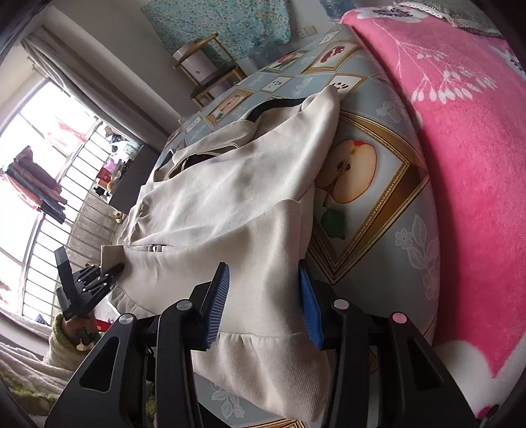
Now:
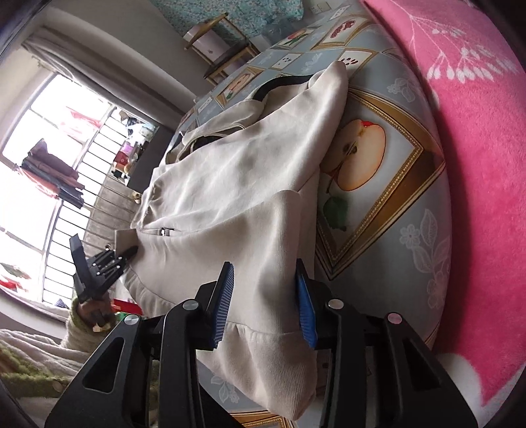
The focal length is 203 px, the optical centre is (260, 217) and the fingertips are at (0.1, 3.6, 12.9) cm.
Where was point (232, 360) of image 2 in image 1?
[239, 370]
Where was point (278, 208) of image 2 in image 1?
[280, 215]
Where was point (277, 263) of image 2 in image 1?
[281, 265]
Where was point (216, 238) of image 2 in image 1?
[216, 250]
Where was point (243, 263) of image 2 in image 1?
[246, 271]
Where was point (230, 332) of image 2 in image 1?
[235, 343]
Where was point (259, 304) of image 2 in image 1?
[267, 310]
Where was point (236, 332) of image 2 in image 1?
[241, 342]
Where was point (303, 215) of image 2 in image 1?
[303, 223]
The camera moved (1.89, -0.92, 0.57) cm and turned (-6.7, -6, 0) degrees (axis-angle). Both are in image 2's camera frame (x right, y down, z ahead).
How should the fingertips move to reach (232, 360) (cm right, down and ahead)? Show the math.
Match in image 1: (239, 370)
Lens distortion: significant, but it mostly cancels in the depth
With the camera's turn undone = (239, 370) rotated by (6.7, 6, 0) degrees = (261, 335)
Parallax in x = 261 − 232 = 29 px
Pixels from centre = 261 − 260 = 1 px
Depth = (focal length × move right − pixels from centre × move ahead) / parallax = (203 × 1.89 − 1 × 0.57) / 29 = (383.67 − 0.57) / 29 = 383.1 / 29 = 13.2 cm
Right of the camera ≈ -2.3 cm
Down from the camera ≈ 11.5 cm
From the fingertips = (right, down, depth) − fingertips = (-2.3, 11.5, 13.2) − (0.1, 3.6, 12.9) = (-2.4, 7.9, 0.3) cm
Would the fingertips close on that exact spot? no
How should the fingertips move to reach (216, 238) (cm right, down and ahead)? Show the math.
Match in image 1: (216, 250)
Lens distortion: small
With the camera's turn undone = (216, 250) rotated by (6.7, 6, 0) degrees = (238, 226)
Parallax in x = 238 − 216 = 22 px
Pixels from centre = 238 − 260 = -22 px
Depth = (focal length × move right − pixels from centre × move ahead) / parallax = (203 × 1.89 − (-22) × 0.57) / 22 = (383.67 − (-12.54)) / 22 = 396.21 / 22 = 18.0 cm
Right of the camera = (x − centre x) × depth / focal length = (216 − 260) × 18.0 / 203 = -3.9 cm
Down from the camera = (y − centre y) × depth / focal length = (238 − 217) × 18.0 / 203 = 1.9 cm
From the fingertips = (right, down, depth) − fingertips = (-3.9, 1.9, 18.0) − (0.1, 3.6, 12.9) = (-4.0, -1.7, 5.1) cm
Would the fingertips close on that exact spot? no
